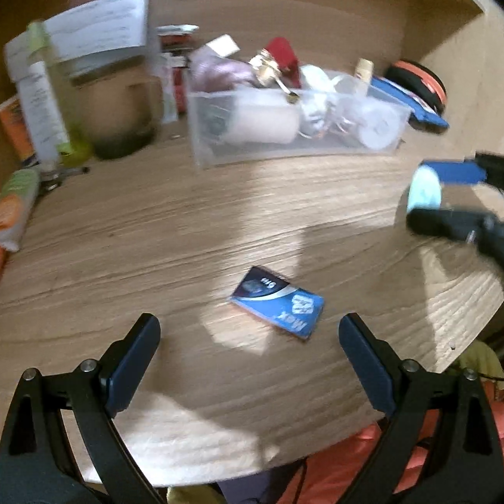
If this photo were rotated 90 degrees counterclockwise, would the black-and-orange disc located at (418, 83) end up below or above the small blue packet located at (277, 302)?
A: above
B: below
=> A
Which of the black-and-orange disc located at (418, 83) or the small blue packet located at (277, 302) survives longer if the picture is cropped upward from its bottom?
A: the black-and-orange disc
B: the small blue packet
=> A
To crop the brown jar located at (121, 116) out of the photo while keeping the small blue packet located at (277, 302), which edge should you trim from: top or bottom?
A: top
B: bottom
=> A
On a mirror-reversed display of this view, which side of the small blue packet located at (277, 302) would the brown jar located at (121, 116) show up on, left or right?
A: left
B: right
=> B
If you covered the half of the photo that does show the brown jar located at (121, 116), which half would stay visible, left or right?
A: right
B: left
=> A
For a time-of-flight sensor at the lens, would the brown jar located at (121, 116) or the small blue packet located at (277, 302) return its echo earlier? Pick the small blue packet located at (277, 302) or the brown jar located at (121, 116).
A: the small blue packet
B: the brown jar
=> A
